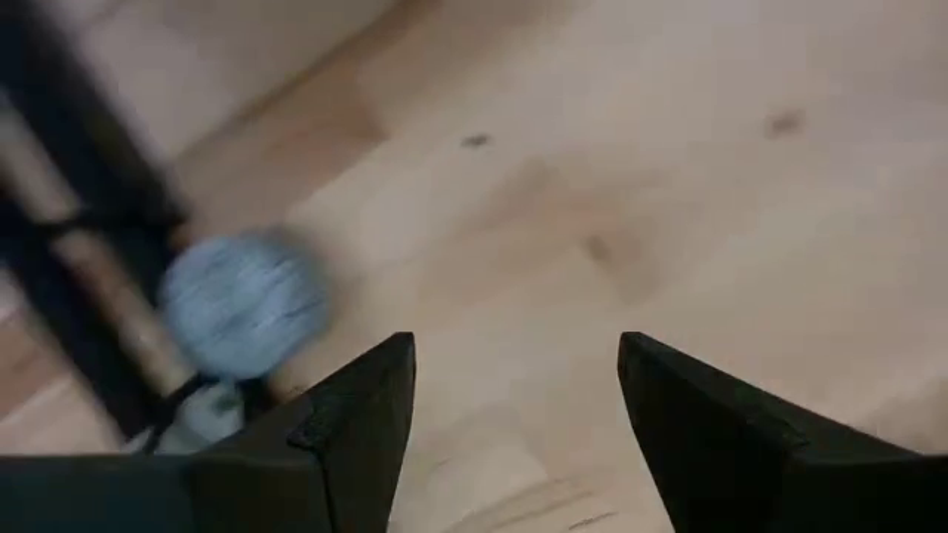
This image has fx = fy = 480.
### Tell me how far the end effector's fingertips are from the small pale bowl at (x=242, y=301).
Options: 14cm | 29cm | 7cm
14cm

